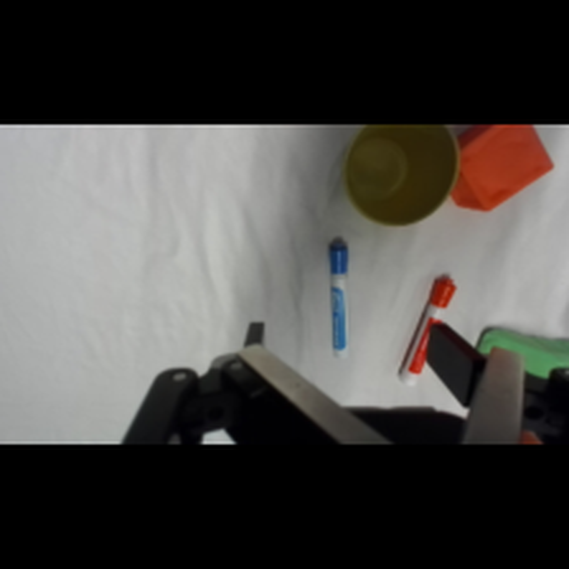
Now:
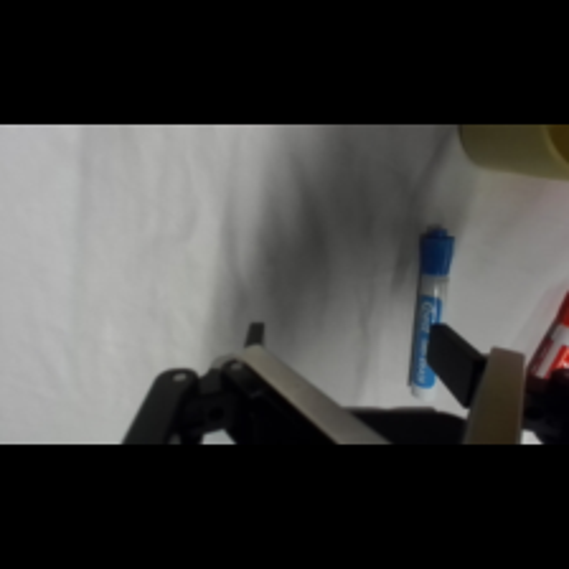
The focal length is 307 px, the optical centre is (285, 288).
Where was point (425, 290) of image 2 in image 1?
[334, 284]
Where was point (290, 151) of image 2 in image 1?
[236, 196]
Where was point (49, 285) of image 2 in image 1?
[86, 290]
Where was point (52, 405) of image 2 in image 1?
[91, 371]
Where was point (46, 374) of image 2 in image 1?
[87, 350]
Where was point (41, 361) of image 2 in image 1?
[83, 341]
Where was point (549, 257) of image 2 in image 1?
[417, 258]
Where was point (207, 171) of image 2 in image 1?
[183, 211]
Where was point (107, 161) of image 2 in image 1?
[120, 208]
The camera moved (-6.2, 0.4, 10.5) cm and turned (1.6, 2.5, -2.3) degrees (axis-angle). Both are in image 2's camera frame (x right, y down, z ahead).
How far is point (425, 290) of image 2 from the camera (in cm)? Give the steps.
Same point in image 1: (334, 284)
Lens distortion: small
Corrected for the turn = (334, 284) rotated by (-1.6, -2.5, 2.3) degrees = (320, 294)
Shift in x = 320 − 425 = -105 px
Pixels from centre = 320 − 285 = 35 px
Depth = (focal length × move right − pixels from centre × move ahead) ÷ shift = (307 × (-6.2) − 35 × 10.5) ÷ (-105) = (-1903.4 − 367.5) ÷ (-105) = -2270.9 ÷ (-105) = 21.6 cm
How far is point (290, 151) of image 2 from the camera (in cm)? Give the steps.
Same point in image 1: (236, 196)
Lens distortion: small
Corrected for the turn = (236, 196) rotated by (-1.6, -2.5, 2.3) degrees = (226, 202)
Shift in x = 226 − 290 = -64 px
Pixels from centre = 226 − 285 = -59 px
Depth = (focal length × move right − pixels from centre × move ahead) ÷ shift = (307 × (-6.2) − (-59) × 10.5) ÷ (-64) = (-1903.4 − (-619.5)) ÷ (-64) = -1283.9 ÷ (-64) = 20.1 cm
